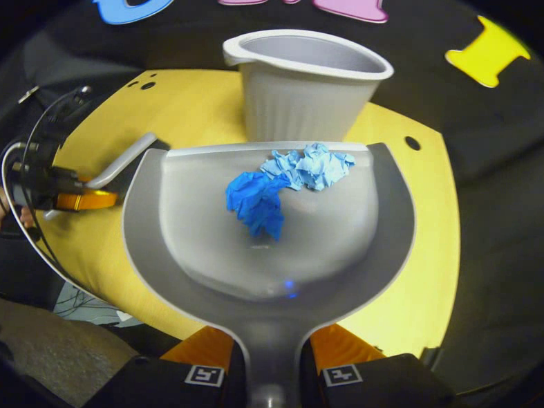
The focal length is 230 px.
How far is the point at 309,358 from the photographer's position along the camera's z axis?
0.254 ft

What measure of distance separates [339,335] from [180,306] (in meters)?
0.091

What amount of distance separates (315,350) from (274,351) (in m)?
0.021

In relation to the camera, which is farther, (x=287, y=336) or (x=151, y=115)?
(x=151, y=115)

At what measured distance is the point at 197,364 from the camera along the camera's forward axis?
0.226ft

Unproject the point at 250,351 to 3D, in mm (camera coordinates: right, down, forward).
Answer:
(-10, 82, 86)

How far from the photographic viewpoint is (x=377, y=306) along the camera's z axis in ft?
0.622

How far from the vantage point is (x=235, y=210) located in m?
0.170

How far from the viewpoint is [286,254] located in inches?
6.28

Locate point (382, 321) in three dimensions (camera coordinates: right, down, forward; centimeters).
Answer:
(11.8, 13.9, 18.2)

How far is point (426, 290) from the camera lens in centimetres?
19.8

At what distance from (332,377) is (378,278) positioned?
0.084 m

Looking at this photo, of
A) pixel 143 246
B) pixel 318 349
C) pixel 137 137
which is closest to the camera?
pixel 318 349

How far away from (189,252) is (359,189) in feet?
0.490

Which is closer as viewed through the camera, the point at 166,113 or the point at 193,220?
the point at 193,220

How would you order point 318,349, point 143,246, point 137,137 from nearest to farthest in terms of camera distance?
1. point 318,349
2. point 143,246
3. point 137,137

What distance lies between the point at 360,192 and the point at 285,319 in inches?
4.98

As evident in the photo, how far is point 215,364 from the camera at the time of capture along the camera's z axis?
71 mm

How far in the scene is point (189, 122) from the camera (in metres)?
0.297

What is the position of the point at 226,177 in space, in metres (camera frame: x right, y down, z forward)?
(-0.038, -0.025, 0.179)

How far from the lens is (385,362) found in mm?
59

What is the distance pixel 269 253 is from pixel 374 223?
89mm

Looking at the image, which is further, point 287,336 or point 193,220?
point 193,220
